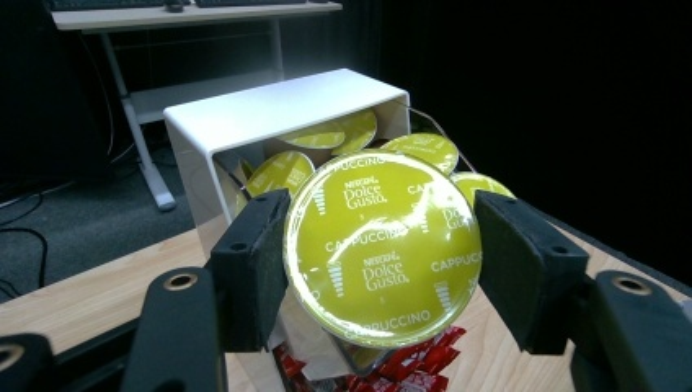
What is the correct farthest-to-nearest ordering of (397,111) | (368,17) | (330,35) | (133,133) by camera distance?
(330,35), (368,17), (133,133), (397,111)

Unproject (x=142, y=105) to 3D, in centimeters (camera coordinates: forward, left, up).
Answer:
(159.4, 92.1, 41.2)

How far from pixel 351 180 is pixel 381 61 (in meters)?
1.854

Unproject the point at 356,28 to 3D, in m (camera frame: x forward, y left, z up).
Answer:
(1.842, -0.054, 0.874)

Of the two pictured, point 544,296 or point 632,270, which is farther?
point 632,270

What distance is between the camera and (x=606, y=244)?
1.300 meters

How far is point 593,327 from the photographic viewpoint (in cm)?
6.3

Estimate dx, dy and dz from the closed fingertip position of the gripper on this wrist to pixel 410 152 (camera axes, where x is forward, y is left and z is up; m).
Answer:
(0.097, -0.028, 0.033)

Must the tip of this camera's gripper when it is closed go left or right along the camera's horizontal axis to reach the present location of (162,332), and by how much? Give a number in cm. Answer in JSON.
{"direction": "left", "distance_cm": 3.8}

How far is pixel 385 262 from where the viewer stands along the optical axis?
79 mm

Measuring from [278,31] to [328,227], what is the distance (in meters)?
1.919

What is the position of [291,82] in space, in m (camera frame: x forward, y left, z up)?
(0.239, 0.037, 0.077)

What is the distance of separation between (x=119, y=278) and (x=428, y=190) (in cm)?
44.8

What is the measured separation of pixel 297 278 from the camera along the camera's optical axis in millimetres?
78

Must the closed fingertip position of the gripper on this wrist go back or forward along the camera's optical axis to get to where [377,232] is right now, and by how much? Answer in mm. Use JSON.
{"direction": "back", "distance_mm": 33}

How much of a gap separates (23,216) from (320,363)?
1.822 m

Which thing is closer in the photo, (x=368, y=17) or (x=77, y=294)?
(x=77, y=294)

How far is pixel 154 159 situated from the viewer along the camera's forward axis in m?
1.850

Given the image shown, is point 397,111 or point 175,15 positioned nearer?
point 397,111

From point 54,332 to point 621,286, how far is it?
0.469 metres

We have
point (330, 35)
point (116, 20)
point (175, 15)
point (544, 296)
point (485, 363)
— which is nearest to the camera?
point (544, 296)

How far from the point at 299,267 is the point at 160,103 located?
1.827 metres

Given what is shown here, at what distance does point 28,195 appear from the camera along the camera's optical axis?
1562 millimetres

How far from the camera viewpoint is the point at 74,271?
4.026ft

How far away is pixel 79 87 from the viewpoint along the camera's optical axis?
123.5cm

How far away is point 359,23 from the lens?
1.820 meters

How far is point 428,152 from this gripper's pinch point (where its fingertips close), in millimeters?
105
